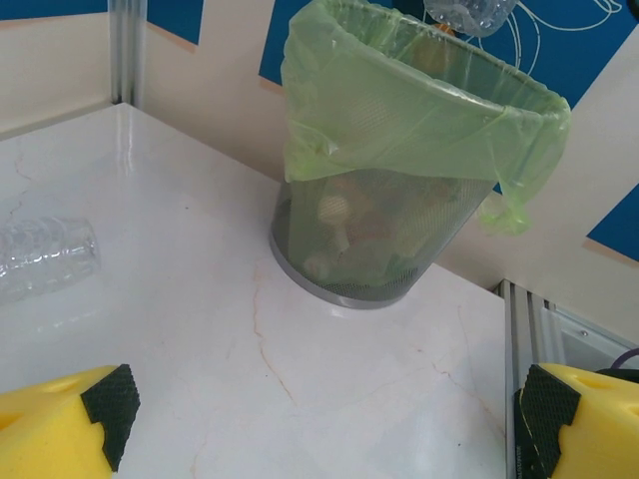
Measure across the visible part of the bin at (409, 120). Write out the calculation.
Actual size ≈ 35.7 cm
Opposite edges: (331, 300), (449, 35)
Size in the image = √((449 − 331)² + (300 − 35)²) = 290 px
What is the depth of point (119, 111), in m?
0.642
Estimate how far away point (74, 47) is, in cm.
57.6
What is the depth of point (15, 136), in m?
0.536
